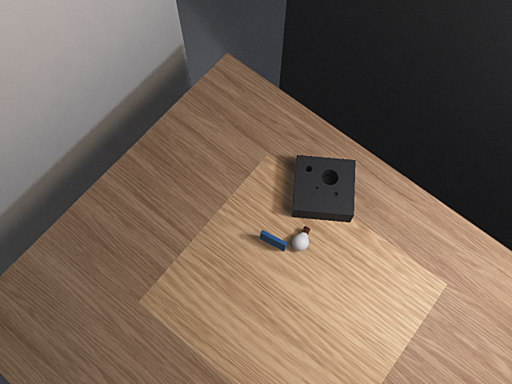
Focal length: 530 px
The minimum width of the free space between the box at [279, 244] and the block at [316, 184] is 61 millimeters.
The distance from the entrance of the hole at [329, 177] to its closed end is 34 millimeters.
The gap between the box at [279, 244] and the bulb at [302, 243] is 12 millimeters.
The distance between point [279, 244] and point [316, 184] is 136 millimeters.
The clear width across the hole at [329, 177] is 33 millimeters.
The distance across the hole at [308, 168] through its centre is 13 millimeters.
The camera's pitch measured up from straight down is 22 degrees.
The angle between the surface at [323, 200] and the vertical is 90 degrees.
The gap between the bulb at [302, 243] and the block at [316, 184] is 21 millimeters.
